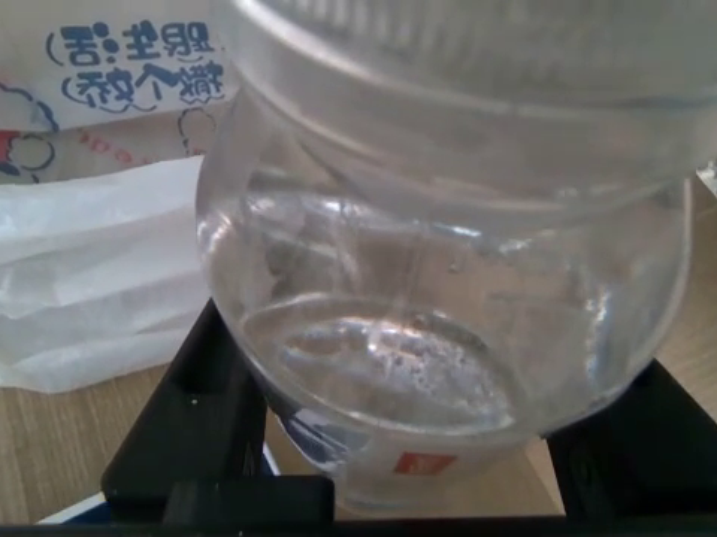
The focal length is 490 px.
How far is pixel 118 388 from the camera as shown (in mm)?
223

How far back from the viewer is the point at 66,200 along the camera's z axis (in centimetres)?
14.7

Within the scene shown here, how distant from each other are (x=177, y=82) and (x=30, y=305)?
20.0 cm

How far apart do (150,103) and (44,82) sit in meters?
0.058

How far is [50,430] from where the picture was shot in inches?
7.82

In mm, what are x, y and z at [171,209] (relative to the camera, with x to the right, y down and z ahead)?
(-60, -19, 156)

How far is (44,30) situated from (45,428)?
0.225 metres

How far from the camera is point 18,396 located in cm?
19.6

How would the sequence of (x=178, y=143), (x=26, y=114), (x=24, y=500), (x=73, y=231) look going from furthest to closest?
(x=178, y=143) → (x=26, y=114) → (x=24, y=500) → (x=73, y=231)

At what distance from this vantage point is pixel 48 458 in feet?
0.634

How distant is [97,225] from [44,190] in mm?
20

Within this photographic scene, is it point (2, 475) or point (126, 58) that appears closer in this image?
point (2, 475)

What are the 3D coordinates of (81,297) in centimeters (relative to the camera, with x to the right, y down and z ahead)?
(-10.1, 1.1, 17.5)

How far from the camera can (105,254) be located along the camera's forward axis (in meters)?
0.162

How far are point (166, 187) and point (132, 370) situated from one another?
10.3 cm

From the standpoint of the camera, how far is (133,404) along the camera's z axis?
0.226 meters

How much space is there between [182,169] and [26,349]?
9.6 cm

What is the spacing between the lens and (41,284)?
16.1cm

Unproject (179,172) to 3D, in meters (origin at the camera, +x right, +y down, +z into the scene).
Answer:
(-0.061, -0.033, 0.166)

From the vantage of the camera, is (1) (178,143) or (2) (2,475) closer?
(2) (2,475)

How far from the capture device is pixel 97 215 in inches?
5.82

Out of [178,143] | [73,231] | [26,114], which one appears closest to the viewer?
[73,231]

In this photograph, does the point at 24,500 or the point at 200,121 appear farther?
the point at 200,121
